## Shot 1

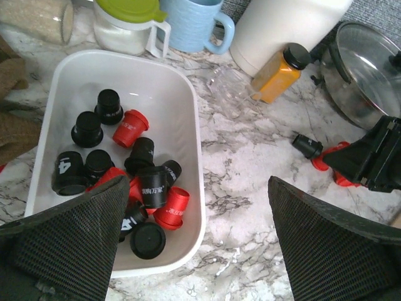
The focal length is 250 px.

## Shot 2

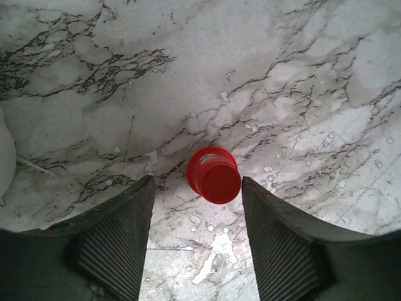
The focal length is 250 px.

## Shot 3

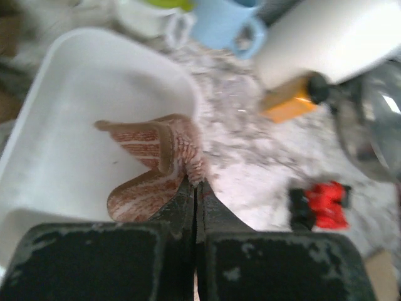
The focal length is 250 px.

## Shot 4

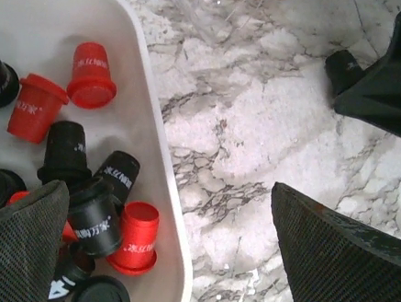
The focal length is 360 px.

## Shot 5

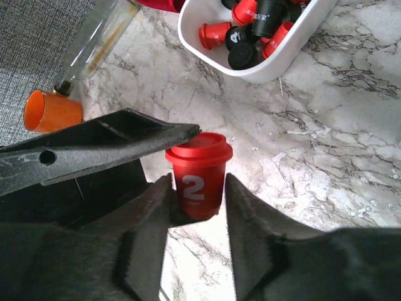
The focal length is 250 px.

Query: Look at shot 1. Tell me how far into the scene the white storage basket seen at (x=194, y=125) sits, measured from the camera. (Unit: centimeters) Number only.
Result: 30
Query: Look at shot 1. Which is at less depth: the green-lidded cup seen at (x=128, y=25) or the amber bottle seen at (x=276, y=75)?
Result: green-lidded cup
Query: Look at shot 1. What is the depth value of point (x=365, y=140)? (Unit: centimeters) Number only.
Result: 34
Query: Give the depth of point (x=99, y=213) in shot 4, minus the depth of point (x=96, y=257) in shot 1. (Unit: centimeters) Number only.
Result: 10
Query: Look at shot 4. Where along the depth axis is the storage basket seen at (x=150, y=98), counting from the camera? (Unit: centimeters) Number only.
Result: 23
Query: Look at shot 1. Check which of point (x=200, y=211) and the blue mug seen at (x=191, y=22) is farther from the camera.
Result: blue mug seen at (x=191, y=22)
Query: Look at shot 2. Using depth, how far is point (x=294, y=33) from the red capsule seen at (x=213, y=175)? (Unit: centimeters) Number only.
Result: 13
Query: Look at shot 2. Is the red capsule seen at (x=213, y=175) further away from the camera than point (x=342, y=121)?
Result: No
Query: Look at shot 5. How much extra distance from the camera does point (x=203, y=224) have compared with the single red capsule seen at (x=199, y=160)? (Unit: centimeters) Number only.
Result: 23
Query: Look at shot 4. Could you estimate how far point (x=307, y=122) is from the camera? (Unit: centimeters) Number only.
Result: 35
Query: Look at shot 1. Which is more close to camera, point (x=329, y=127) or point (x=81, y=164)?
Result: point (x=81, y=164)
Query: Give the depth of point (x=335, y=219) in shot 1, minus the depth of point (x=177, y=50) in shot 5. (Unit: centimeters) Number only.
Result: -33
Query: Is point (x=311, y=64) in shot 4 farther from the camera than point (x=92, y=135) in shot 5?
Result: Yes
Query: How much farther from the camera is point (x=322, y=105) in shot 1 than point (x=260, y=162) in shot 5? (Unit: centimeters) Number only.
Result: 21
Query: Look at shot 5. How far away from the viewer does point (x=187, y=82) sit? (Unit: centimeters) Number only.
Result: 39
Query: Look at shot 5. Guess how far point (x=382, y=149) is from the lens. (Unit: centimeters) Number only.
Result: 24
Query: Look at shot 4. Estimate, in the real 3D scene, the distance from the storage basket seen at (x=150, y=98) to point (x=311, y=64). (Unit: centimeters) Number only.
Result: 21
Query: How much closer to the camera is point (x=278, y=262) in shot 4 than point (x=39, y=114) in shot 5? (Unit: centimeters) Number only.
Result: 22
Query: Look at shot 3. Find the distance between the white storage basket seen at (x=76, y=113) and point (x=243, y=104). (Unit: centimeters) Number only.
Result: 25
